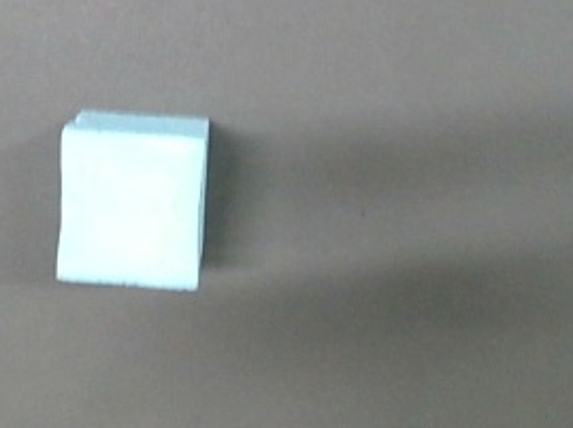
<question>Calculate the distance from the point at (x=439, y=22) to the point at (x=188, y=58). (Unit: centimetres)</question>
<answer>About 11.2 cm.</answer>
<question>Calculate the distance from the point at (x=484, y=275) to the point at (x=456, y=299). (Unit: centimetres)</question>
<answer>About 1.7 cm.</answer>
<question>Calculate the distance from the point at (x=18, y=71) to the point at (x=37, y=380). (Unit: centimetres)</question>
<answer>About 15.0 cm.</answer>
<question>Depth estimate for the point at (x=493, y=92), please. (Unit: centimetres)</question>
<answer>About 37.8 cm.</answer>
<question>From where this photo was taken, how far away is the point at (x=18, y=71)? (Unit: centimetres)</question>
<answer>About 36.2 cm.</answer>
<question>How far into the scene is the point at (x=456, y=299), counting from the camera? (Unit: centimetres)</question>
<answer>About 40.0 cm.</answer>
